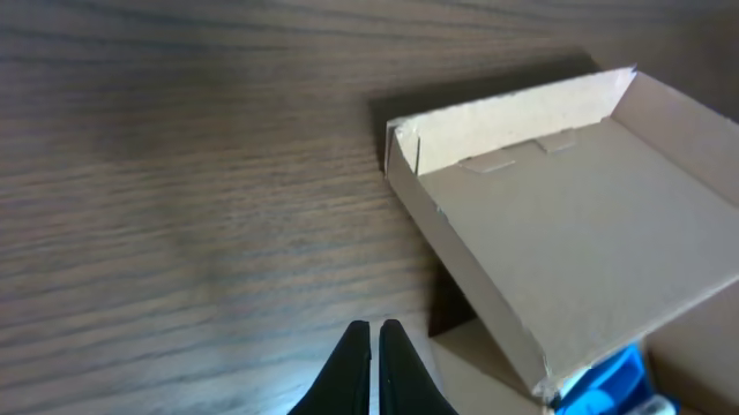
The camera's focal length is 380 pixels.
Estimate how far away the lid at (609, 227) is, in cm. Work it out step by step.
Actual size ≈ 14.5 cm
Opposite edges: (522, 90), (670, 321)
Size in the image = √((670 − 522)² + (321 − 90)²) = 274 px
Distance from the camera = focal length × actual size / size in the image = 380 × 14.5 / 274 = 20.1 cm
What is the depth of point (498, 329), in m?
0.153
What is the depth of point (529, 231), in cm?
20.5
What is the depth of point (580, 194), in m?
0.227
